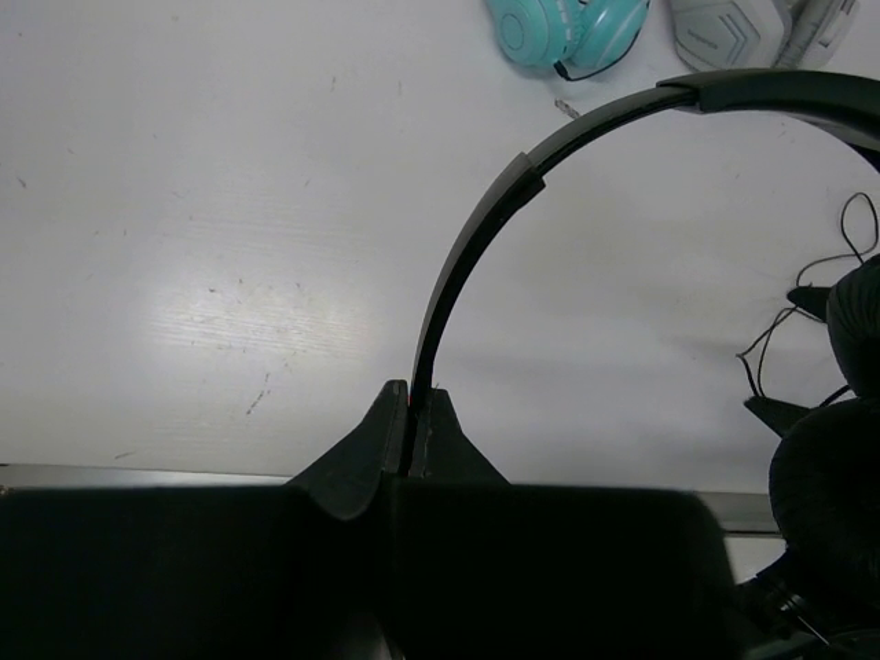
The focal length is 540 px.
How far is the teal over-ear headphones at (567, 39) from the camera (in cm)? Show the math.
True size ≈ 13.0 cm
Edge pixels: (498, 39), (634, 39)
Size in the image = 634 − 498 = 136 px
Depth = focal length × true size ÷ size in the image = 540 × 13.0 ÷ 136 = 51.6 cm
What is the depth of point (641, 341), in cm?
55.3
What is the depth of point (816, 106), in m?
0.094
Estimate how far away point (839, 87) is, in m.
0.093
